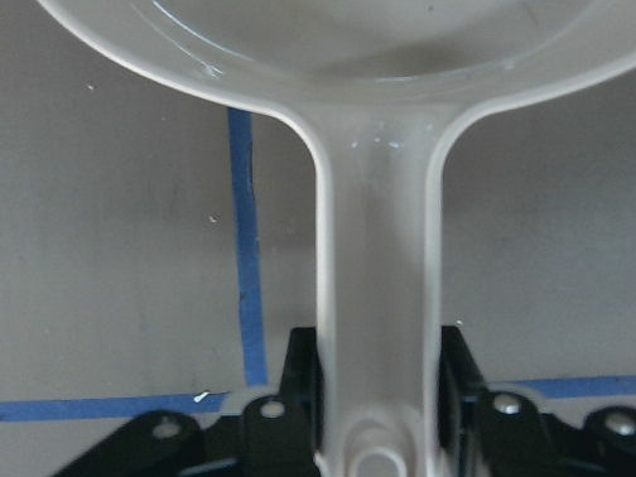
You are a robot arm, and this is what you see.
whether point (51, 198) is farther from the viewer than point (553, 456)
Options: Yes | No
Yes
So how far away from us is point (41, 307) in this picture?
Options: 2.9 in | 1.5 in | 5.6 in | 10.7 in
10.7 in
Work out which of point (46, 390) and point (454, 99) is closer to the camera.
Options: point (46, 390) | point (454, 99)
point (454, 99)
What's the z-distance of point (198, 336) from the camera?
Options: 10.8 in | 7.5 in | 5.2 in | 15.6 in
10.8 in
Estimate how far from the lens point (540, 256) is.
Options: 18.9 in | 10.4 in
10.4 in
